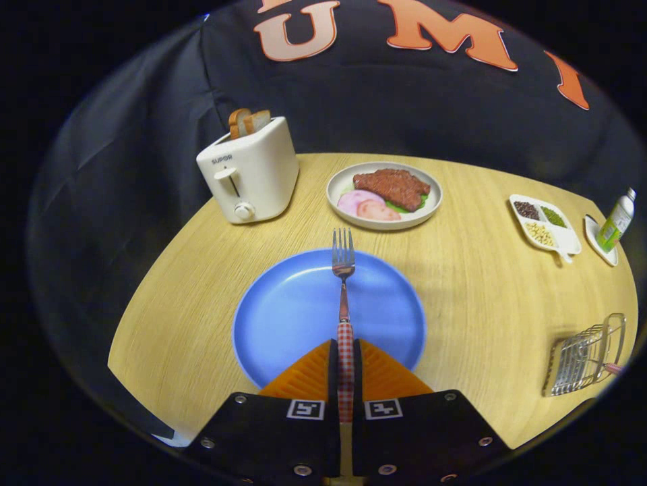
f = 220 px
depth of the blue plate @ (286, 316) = 0.25 m.
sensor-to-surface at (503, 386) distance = 0.12 m.
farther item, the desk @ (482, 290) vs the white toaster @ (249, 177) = The white toaster.
